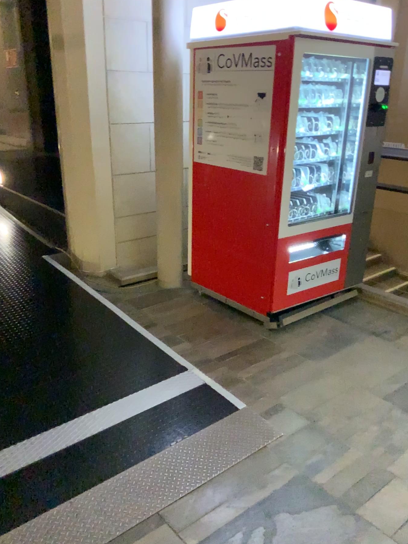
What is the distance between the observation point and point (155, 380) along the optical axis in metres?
2.65

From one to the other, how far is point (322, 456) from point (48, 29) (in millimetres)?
3458

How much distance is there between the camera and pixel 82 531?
178cm

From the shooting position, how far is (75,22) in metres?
3.51

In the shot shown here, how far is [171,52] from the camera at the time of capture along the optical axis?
11.4 feet

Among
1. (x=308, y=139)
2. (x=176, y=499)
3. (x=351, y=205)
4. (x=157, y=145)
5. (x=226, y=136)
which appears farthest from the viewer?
(x=308, y=139)

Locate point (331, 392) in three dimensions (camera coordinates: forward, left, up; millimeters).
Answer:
(2647, -695, -658)

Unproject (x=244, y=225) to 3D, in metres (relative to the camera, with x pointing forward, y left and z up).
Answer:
(3.30, -0.28, 0.31)

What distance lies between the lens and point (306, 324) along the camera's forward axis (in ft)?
11.2

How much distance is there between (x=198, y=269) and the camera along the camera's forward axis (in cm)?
376

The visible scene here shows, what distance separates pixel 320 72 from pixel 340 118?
1.40 ft

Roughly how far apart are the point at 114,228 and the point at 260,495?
8.99 feet

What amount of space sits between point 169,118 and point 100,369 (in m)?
1.98

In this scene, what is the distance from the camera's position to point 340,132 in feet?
13.9

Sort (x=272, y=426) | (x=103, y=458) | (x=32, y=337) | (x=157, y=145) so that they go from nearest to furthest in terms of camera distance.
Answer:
1. (x=103, y=458)
2. (x=272, y=426)
3. (x=32, y=337)
4. (x=157, y=145)

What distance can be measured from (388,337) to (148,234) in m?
2.25

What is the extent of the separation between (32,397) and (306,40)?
2.49 m

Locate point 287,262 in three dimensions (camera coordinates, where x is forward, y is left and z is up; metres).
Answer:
(3.28, -0.57, 0.07)

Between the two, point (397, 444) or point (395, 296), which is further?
point (395, 296)

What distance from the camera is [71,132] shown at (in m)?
3.79

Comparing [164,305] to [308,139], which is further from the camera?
[308,139]

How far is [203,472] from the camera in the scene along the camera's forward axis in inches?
81.4

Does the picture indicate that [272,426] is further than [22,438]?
Yes
